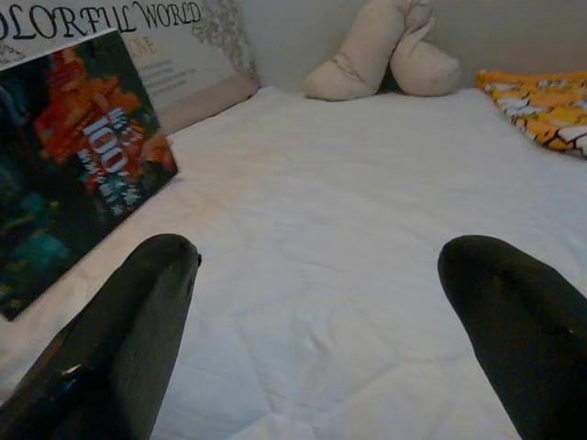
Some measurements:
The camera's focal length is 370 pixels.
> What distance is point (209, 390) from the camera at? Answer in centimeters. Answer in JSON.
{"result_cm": 30.7}
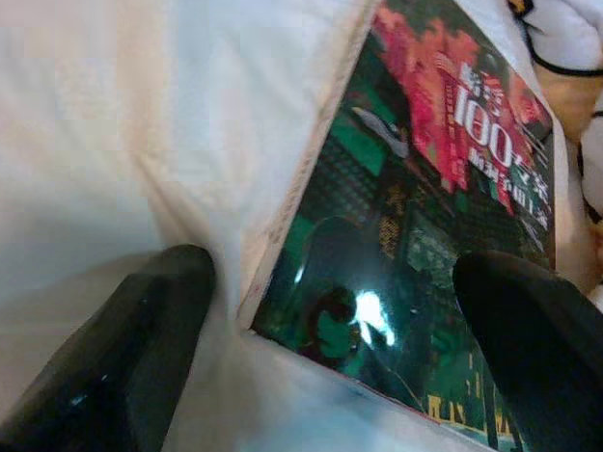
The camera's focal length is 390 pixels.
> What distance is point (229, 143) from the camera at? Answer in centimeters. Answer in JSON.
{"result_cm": 10.9}
